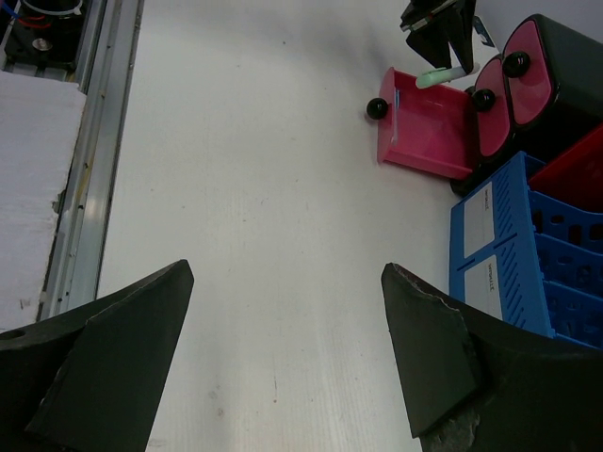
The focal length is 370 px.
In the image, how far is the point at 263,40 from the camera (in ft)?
1.858

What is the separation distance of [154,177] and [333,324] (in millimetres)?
245

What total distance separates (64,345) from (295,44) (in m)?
0.606

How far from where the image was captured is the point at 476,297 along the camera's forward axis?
0.391 metres

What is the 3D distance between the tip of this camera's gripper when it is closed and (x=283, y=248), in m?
0.253

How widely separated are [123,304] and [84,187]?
333 mm

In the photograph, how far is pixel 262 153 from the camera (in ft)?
1.499

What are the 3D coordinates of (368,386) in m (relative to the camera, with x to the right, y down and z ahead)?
(0.065, 0.151, 0.358)

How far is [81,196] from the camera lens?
0.368 m

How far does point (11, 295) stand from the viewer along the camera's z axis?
30.0cm

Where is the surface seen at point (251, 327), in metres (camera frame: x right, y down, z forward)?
(-0.048, 0.091, 0.351)

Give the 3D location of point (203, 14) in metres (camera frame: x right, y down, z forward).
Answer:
(-0.148, -0.329, 0.553)

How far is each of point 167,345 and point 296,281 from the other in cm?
26.7

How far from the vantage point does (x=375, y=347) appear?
37.9 cm

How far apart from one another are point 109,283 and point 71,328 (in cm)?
27.9

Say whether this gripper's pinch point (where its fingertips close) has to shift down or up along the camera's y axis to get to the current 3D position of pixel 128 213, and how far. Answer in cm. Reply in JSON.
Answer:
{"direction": "up", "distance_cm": 3.5}

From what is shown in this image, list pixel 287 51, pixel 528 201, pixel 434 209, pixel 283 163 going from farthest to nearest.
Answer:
pixel 287 51
pixel 434 209
pixel 283 163
pixel 528 201

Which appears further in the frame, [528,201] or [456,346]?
[528,201]

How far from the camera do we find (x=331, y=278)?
0.403 meters

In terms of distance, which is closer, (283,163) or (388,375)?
(388,375)

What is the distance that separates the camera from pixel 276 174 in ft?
1.470

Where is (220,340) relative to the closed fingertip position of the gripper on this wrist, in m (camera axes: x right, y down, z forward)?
(-0.068, 0.083, 0.187)

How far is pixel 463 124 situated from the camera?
0.588 metres

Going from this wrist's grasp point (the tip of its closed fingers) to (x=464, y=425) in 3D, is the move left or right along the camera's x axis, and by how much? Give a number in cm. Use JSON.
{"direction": "right", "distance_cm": 4.1}

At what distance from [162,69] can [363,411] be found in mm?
467

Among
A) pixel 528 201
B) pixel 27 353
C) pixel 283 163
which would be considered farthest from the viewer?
pixel 283 163

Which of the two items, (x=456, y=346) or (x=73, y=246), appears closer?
(x=456, y=346)
